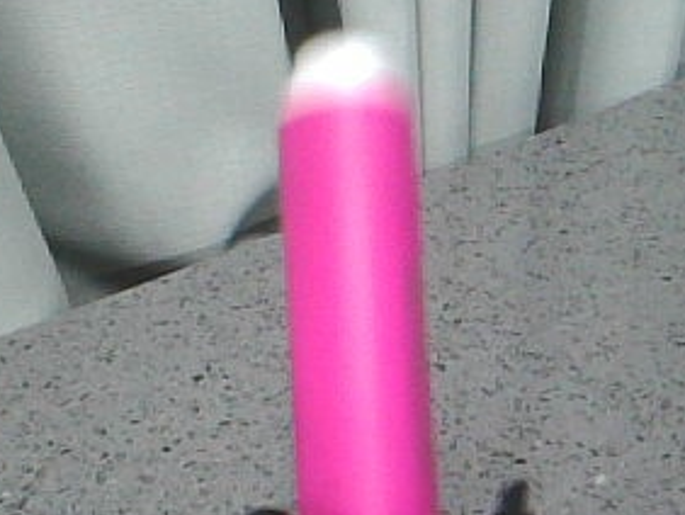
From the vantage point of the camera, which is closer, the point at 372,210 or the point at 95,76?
the point at 372,210

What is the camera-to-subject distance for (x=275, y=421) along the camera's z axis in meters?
0.310

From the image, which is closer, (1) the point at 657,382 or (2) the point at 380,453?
(2) the point at 380,453

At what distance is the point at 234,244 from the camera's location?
41.3 centimetres

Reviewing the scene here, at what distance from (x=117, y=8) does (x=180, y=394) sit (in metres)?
0.113

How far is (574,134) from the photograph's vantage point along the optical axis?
0.427 metres

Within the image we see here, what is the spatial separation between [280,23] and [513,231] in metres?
0.099

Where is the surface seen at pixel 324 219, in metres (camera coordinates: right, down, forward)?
(-0.001, -0.003, 0.092)

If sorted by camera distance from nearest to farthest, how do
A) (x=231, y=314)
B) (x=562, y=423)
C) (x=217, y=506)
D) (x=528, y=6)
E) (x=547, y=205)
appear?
(x=217, y=506) < (x=562, y=423) < (x=231, y=314) < (x=547, y=205) < (x=528, y=6)

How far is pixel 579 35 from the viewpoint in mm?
451

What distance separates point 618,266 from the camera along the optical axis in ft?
1.202

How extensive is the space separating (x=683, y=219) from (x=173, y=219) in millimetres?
167

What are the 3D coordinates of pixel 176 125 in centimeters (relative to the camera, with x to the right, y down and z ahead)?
(-5.2, -4.2, 37.8)

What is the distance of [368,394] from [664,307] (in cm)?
27.5

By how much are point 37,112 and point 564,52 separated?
206 millimetres

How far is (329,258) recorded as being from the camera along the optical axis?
91 mm

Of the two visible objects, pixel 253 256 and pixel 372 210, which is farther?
pixel 253 256

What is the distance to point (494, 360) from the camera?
0.330 m

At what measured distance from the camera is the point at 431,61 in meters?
0.397

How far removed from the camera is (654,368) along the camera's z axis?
328 millimetres

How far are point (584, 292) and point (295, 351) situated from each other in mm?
271

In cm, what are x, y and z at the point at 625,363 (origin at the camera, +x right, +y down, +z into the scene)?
(7.8, 2.9, 32.9)

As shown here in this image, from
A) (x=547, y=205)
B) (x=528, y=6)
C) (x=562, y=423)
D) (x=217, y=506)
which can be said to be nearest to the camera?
(x=217, y=506)
